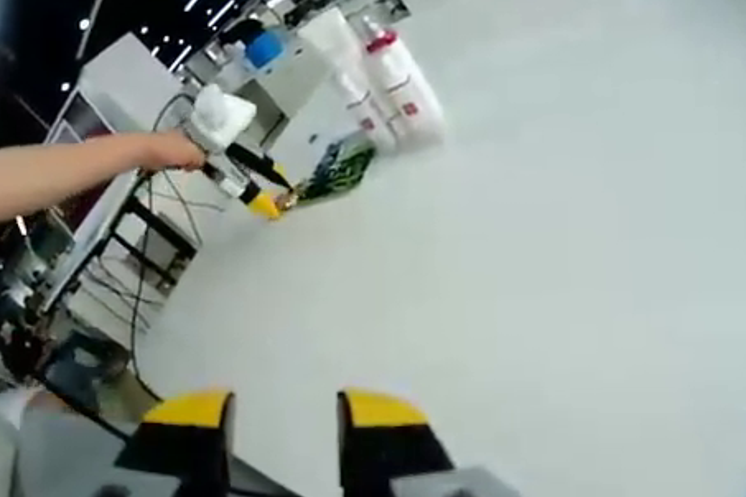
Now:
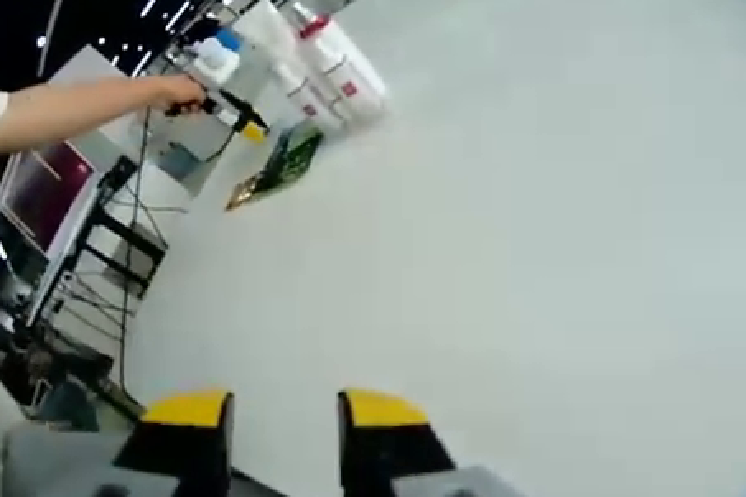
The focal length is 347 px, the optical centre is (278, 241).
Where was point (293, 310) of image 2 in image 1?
[340, 321]
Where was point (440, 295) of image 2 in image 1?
[491, 320]
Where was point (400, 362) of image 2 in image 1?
[449, 382]
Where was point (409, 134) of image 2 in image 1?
[465, 160]
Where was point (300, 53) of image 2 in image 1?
[364, 66]
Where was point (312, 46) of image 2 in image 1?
[378, 62]
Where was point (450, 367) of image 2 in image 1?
[496, 390]
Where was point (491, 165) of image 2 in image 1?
[544, 200]
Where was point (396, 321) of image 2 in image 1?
[446, 342]
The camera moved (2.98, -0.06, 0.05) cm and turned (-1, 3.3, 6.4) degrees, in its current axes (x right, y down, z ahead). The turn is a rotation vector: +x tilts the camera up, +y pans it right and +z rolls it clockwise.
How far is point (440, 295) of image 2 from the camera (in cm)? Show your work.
Same point in image 1: (491, 320)
Lens distortion: too large to triangulate
Depth by eye ≈ 19.5 cm
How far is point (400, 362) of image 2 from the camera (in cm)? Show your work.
Same point in image 1: (449, 382)
Lens distortion: too large to triangulate
Depth by eye ≈ 18.8 cm
